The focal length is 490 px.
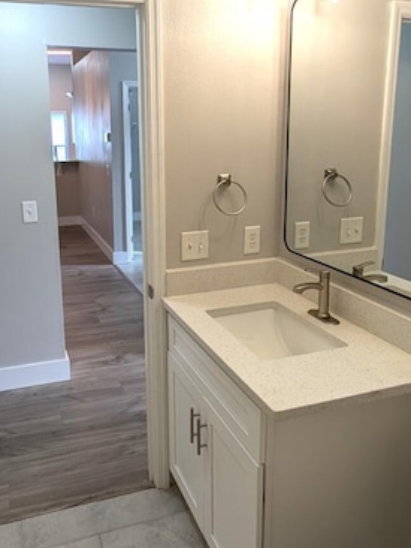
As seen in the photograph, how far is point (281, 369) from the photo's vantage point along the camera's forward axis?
4.82 ft

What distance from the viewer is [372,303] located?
171cm

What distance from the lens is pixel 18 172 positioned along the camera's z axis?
2.66 m

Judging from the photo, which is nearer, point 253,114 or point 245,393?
point 245,393

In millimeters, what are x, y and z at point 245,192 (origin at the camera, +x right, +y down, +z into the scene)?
(156, -358, 2037)

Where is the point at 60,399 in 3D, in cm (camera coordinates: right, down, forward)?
(-88, 71, 290)

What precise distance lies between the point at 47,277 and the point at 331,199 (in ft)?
6.00

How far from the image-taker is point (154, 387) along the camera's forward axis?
7.03 ft

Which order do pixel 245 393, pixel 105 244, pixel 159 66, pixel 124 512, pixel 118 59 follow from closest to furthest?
pixel 245 393, pixel 159 66, pixel 124 512, pixel 118 59, pixel 105 244

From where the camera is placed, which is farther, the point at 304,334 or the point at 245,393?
the point at 304,334

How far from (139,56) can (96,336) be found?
7.96 feet

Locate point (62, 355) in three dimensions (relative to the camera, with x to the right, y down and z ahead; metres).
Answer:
(-0.94, 0.50, 3.10)

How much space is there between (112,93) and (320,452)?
467 centimetres

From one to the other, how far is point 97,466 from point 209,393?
1.02 m

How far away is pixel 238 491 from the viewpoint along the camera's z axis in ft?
5.09

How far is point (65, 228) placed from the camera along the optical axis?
7250 mm

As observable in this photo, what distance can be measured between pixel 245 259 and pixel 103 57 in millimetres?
4152

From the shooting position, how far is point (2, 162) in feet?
8.53

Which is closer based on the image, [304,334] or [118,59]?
[304,334]

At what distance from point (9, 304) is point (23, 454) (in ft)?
2.87

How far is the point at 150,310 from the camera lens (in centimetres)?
206

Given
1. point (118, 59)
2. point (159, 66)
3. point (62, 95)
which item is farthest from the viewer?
point (62, 95)

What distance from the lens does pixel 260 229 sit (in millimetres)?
2116
